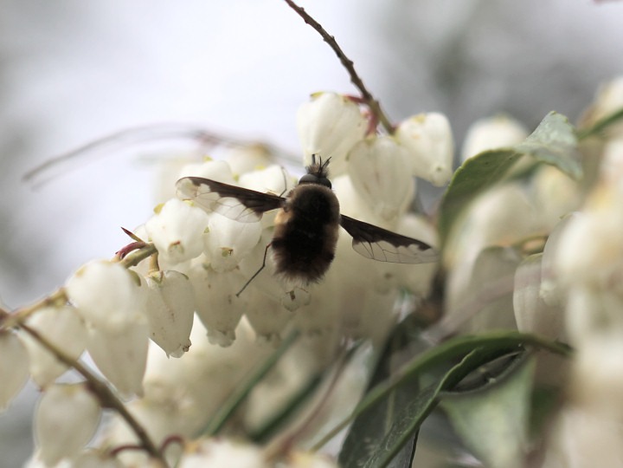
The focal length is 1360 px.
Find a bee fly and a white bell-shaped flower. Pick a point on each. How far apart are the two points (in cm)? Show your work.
Bee fly: at (305, 225), depth ≈ 12.1 cm
White bell-shaped flower: at (170, 311), depth ≈ 11.7 cm
Gap across the image ≈ 1.4 cm
Depth gap = 12.1 - 11.7 = 0.4 cm
Total distance = √(gap across the image² + depth gap²) = √(1.4² + 0.4²) = 1.5 cm
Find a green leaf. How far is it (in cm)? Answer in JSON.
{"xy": [415, 402], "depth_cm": 11.4}
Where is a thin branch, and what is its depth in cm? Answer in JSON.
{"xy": [99, 391], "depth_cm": 11.2}
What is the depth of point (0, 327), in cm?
10.9
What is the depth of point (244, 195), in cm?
11.9
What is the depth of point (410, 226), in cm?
13.7
